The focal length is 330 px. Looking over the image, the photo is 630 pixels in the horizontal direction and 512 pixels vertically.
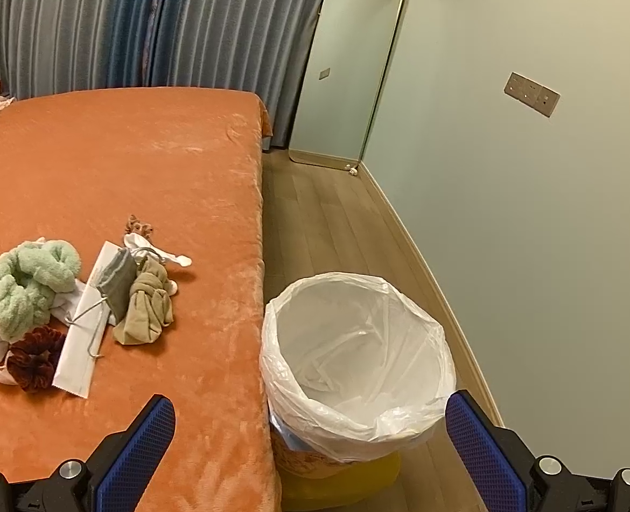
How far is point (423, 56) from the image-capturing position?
1.501 meters

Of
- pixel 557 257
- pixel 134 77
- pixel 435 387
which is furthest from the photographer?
pixel 134 77

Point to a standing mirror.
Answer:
(348,67)

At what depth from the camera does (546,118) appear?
0.804 meters

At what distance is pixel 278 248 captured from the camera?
134.7 centimetres

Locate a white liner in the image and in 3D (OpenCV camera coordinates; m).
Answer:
(356, 358), at (0.071, 0.170, 0.540)

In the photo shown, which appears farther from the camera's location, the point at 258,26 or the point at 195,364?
the point at 258,26

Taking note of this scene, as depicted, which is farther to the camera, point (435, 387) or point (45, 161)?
point (45, 161)

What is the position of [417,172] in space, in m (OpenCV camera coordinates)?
(0.493, -0.417, 1.542)

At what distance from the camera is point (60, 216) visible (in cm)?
48.6

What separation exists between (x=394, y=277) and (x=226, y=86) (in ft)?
4.929

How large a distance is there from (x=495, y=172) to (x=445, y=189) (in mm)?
301

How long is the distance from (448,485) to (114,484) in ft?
3.215

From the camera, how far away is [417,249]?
149.0cm

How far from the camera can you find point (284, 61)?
5.806 feet

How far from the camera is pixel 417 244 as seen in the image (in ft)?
4.952

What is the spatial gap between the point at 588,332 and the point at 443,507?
612 mm

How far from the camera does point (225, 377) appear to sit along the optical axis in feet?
1.118

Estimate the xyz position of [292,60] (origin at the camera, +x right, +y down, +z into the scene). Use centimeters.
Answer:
(-13.1, -120.9, 180.1)
